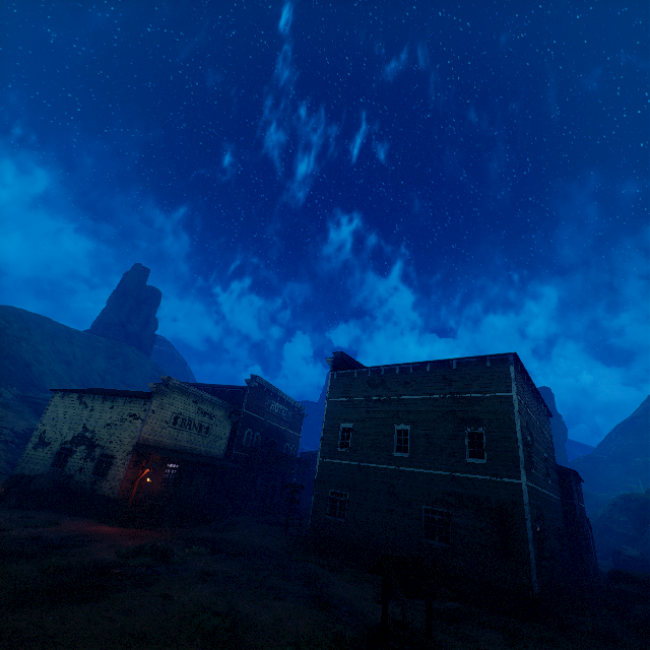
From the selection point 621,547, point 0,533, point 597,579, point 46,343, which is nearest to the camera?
point 0,533

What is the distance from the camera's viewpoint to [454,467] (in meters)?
16.5

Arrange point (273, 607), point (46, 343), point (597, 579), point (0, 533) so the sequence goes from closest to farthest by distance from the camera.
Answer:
point (273, 607) < point (0, 533) < point (597, 579) < point (46, 343)

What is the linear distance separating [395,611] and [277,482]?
3081cm

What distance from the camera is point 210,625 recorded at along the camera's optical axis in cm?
789

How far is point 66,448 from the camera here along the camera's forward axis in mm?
23016

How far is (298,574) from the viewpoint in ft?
46.2

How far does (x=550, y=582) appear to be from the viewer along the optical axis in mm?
15281

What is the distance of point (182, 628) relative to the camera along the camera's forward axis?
26.0 feet

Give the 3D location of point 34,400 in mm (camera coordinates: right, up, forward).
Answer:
(-40065, -10418, 44750)

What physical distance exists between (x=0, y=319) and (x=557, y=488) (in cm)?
7928

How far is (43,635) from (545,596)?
1839 centimetres

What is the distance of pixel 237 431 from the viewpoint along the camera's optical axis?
32.1 metres

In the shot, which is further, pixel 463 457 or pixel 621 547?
pixel 621 547

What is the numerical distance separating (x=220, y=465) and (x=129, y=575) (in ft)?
50.3

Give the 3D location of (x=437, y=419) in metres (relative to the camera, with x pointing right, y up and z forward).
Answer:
(6.23, -5.27, 18.05)

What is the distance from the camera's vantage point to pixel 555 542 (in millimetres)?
18266

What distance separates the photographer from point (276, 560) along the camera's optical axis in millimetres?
15953

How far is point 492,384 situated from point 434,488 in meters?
6.15

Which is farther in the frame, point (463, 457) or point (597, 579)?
point (597, 579)

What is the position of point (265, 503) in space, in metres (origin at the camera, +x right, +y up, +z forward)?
(-5.76, -17.27, 31.48)

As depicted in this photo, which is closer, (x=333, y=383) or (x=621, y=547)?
(x=333, y=383)

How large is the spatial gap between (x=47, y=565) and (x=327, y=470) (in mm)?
13947
